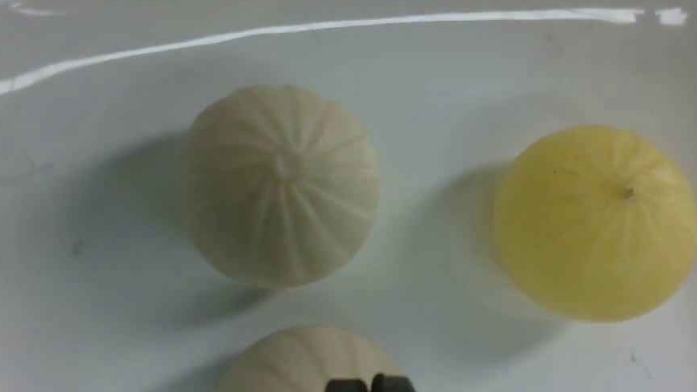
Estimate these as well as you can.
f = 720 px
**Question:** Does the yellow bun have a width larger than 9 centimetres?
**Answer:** No

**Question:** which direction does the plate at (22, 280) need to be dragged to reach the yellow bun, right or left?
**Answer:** Right

